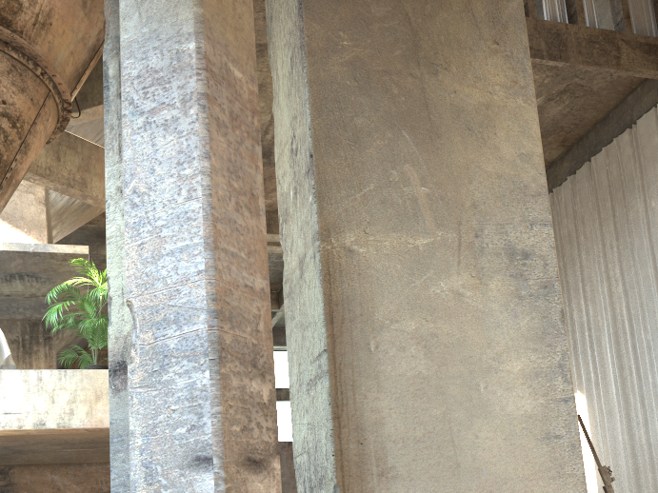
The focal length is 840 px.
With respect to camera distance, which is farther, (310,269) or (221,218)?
(310,269)

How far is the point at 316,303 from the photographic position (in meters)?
3.37

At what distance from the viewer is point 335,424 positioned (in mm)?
3125

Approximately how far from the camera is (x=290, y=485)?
26.4 meters

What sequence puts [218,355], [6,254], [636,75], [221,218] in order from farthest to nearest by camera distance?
[636,75]
[6,254]
[221,218]
[218,355]

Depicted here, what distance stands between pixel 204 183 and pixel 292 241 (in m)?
1.30

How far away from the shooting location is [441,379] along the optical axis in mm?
3317

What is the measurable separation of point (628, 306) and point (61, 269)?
9.54 m

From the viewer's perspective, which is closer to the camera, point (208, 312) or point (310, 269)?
point (208, 312)

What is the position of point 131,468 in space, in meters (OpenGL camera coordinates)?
(-0.56, -0.63, -2.34)

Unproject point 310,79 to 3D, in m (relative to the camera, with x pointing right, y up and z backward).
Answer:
(-0.07, 0.68, -3.66)

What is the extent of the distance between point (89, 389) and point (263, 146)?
7.58 meters

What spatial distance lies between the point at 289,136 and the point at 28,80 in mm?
2706

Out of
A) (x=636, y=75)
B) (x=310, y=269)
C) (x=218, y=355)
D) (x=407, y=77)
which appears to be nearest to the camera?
(x=218, y=355)

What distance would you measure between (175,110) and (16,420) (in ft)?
26.3

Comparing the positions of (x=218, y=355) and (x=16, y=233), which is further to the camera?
(x=16, y=233)

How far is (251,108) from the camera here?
2849mm

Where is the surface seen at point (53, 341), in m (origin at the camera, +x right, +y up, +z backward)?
(-7.18, -2.49, -22.19)

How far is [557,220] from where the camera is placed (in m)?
17.2

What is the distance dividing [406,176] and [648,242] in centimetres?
1177

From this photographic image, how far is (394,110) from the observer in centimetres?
372

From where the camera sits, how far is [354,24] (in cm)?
383

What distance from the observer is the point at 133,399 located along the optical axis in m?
2.41
